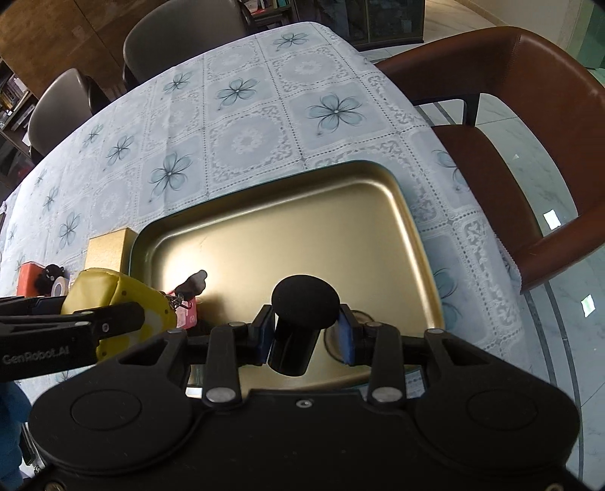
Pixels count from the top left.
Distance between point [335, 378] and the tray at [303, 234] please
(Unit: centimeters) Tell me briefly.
Close to 15 centimetres.
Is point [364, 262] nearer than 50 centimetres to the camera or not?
Yep.
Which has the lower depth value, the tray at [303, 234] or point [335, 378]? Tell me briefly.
Point [335, 378], by the look of it.
